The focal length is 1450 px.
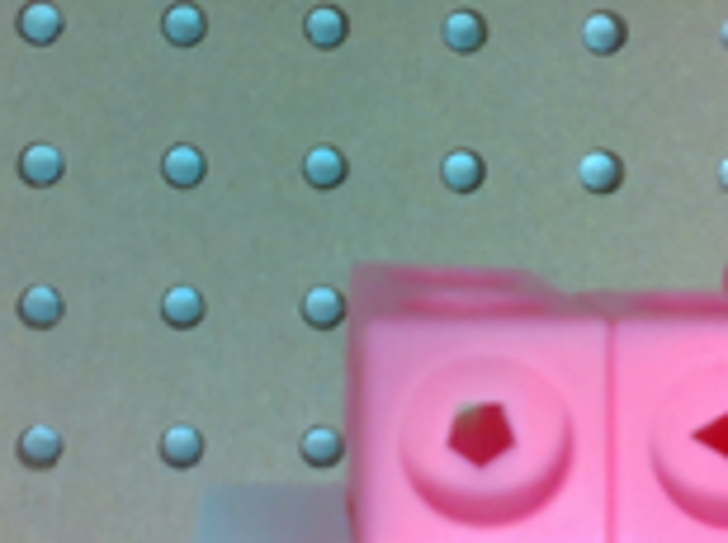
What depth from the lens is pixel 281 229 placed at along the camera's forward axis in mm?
245

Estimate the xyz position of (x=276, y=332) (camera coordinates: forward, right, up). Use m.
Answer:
(0.247, -0.015, -0.010)

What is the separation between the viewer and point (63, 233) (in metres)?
0.242

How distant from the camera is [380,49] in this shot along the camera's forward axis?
243mm

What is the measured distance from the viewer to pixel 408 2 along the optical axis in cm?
24.3

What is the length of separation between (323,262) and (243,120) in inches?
1.09

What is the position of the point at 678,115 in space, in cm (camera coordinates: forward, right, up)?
(24.9, 5.4, 2.7)

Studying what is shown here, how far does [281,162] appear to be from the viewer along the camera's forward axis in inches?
9.60

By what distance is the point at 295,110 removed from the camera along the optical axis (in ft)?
0.797

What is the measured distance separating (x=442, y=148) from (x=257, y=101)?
0.106ft

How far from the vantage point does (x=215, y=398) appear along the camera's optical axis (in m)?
0.248

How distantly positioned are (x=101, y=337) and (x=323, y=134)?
0.167ft

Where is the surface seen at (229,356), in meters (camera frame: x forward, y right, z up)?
(0.247, -0.023, -0.014)

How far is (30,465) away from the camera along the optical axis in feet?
0.811

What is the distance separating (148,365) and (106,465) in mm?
18

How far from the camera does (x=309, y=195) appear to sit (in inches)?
9.65
